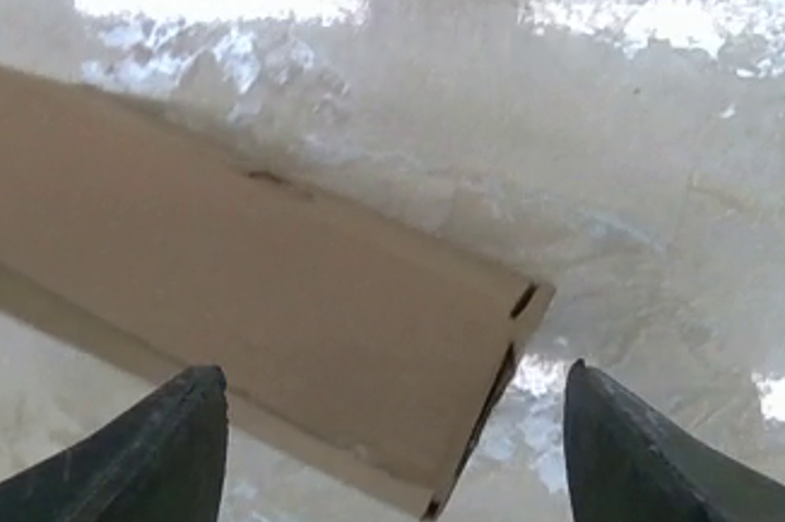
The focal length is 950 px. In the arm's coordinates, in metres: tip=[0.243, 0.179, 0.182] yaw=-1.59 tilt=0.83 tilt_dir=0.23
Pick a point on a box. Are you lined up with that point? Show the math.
Box: at (367, 340)
Spot straight below the gripper: (483, 318)
Gap right in the picture ≈ -0.025 m
Gap up in the picture ≈ -0.003 m
Picture right, in the arm's axes = (cos(yaw), sin(yaw)) = (cos(-1.59), sin(-1.59)) = (-0.019, -1.000)
Picture up, in the arm's axes = (-sin(yaw), cos(yaw)) = (1.000, -0.019)
Move = gap right × picture right + gap up × picture up = -0.025 × (-0.019, -1.000) + (-0.003) × (1.000, -0.019) = (-0.003, 0.025) m
Goal = tip + move = (0.243, 0.179) + (-0.003, 0.025) = (0.240, 0.204) m
Distance to move = √((-0.003)² + 0.025²) = 0.025 m
Lined up (within 0.02 m)? 0.025 ≥ 0.02, so no
